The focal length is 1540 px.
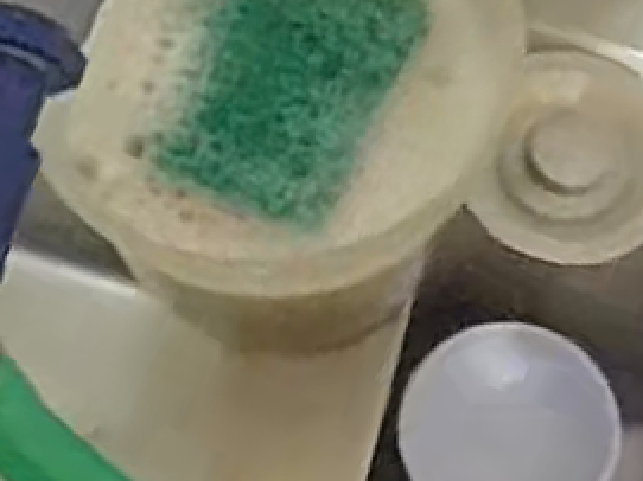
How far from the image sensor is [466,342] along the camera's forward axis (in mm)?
673

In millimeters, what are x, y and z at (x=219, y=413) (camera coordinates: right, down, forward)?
(-47, 79, 704)

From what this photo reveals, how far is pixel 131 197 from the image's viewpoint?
492 mm

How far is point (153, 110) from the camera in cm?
50.2

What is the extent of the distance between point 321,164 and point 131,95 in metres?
0.069

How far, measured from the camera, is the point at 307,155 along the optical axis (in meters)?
0.487

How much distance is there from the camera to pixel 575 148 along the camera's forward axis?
1.924ft

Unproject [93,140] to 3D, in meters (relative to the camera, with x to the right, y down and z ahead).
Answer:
(-0.073, -0.032, 0.495)

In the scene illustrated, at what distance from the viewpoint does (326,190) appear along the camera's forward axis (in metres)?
0.487

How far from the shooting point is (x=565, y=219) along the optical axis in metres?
0.576

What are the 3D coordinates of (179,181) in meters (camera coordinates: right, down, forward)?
(-0.045, -0.019, 0.491)

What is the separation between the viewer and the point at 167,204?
490 mm

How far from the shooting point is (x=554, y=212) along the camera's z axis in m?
0.575
